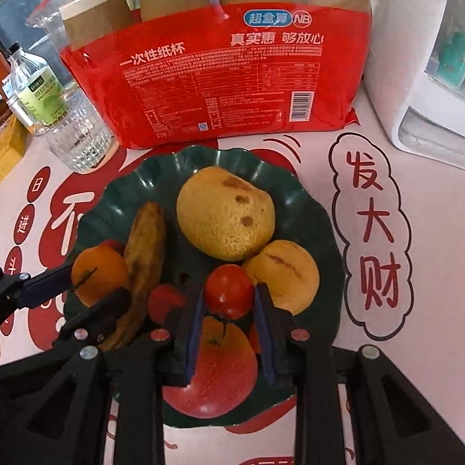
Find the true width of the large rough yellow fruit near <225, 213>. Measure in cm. Probably around 7.0 centimeters.
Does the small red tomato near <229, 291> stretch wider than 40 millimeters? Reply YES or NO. NO.
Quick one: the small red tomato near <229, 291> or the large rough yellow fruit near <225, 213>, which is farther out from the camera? I'd go with the large rough yellow fruit.
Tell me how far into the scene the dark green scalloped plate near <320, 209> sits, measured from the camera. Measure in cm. It's roughly 17.7 centimeters from the lens.
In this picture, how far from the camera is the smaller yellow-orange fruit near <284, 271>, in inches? I'd estimate 5.3 inches.
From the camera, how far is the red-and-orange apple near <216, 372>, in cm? It's roughly 10.9 centimeters from the lens.
